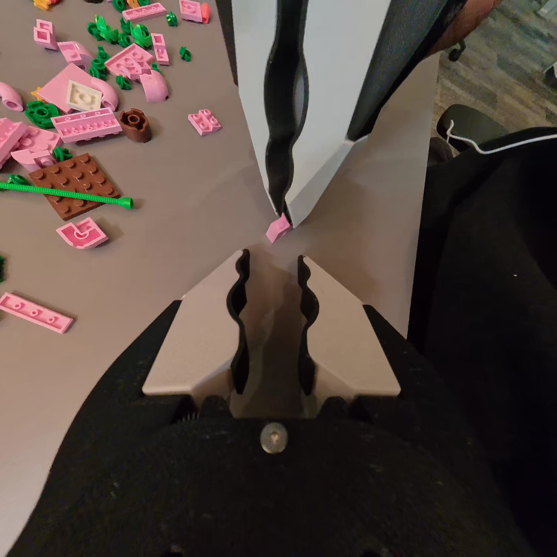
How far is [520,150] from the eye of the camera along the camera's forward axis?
17.6cm

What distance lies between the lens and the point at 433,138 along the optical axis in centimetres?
26.6

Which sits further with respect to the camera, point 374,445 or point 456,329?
point 456,329

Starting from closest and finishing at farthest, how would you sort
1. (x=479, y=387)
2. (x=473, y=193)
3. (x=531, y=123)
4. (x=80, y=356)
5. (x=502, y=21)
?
(x=80, y=356) → (x=479, y=387) → (x=473, y=193) → (x=531, y=123) → (x=502, y=21)

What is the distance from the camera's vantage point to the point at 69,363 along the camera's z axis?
11.6cm

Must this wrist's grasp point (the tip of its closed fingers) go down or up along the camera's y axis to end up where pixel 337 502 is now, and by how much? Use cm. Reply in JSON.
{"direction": "down", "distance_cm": 5.4}

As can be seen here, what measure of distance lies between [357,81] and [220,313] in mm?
87

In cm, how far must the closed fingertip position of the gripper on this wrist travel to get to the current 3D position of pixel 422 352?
13.0

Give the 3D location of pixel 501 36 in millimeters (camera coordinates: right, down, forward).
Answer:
(1860, -2017, 1947)

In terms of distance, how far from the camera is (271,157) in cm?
11.5

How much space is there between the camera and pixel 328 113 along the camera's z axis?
81 mm

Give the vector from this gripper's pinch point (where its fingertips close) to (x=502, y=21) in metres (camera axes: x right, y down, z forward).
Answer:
(1.933, -2.209, 1.865)

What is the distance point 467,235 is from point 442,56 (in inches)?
91.07

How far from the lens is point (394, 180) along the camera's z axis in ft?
0.69

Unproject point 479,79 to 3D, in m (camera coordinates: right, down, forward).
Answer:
(1.452, -1.439, 1.689)

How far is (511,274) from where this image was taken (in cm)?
14.3

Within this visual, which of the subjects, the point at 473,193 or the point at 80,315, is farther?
the point at 473,193

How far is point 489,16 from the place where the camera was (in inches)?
77.04

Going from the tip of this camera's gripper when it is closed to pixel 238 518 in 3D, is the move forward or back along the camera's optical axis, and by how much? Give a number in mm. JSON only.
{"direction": "back", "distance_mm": 113}

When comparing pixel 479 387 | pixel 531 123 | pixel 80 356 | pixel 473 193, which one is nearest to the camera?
pixel 80 356

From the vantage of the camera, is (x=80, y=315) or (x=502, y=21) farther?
(x=502, y=21)

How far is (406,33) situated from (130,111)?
161 mm

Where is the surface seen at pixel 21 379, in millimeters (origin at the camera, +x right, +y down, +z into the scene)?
(-121, 47, 110)

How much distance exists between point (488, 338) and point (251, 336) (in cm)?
14.6

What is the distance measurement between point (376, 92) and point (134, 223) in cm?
13.8

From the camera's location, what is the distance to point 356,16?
0.06 meters

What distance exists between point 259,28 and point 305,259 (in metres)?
0.09
